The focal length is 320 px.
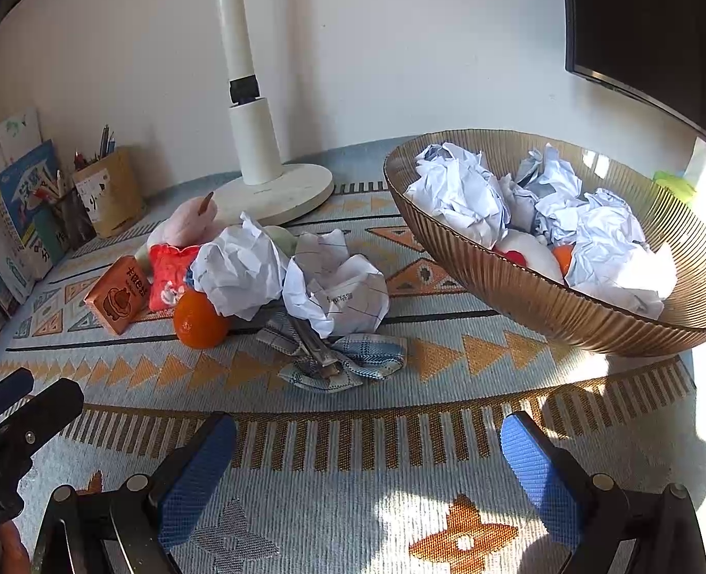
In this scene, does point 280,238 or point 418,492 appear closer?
point 418,492

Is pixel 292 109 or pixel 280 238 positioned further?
pixel 292 109

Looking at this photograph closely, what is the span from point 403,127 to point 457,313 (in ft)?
1.03

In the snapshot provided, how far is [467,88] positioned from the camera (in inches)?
13.82

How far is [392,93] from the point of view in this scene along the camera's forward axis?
366mm

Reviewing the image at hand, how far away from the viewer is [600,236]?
141 mm

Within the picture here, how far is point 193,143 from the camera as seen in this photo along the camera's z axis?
1.324ft

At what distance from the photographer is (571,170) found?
8.53 inches

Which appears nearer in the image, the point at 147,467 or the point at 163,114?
the point at 147,467

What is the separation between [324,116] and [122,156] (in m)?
0.30

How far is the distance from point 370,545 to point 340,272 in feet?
0.47

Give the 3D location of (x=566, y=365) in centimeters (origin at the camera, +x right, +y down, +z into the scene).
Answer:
(12.4, 4.3, 14.9)

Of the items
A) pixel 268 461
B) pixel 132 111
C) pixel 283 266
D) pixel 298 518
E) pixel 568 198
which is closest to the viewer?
pixel 298 518

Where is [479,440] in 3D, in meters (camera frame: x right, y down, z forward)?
(0.059, 0.070, 0.127)

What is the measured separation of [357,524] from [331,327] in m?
0.09

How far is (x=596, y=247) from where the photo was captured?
139mm

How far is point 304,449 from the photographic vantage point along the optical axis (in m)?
0.13

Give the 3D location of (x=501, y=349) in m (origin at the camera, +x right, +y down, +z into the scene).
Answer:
(0.085, 0.034, 0.165)

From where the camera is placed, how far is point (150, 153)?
40.1cm

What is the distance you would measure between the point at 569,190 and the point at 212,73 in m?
0.45

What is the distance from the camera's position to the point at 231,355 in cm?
18.3

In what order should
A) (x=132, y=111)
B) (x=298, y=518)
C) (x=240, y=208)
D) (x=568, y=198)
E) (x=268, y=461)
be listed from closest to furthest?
(x=298, y=518) < (x=268, y=461) < (x=568, y=198) < (x=240, y=208) < (x=132, y=111)

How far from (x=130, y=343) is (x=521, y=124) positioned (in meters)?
0.53
